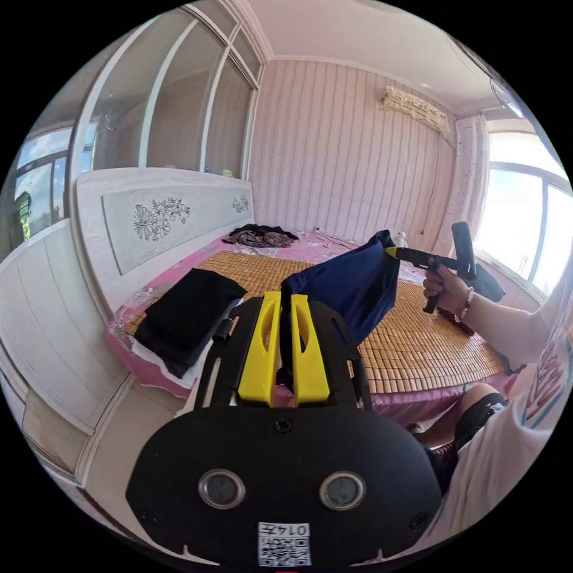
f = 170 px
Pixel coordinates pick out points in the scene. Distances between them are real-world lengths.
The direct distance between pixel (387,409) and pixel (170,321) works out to 0.612m.
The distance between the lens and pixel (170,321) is 0.375m.
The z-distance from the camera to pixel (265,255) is 1.069m.
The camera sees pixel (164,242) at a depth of 0.697m.
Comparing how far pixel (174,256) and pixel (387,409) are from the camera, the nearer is pixel (387,409).
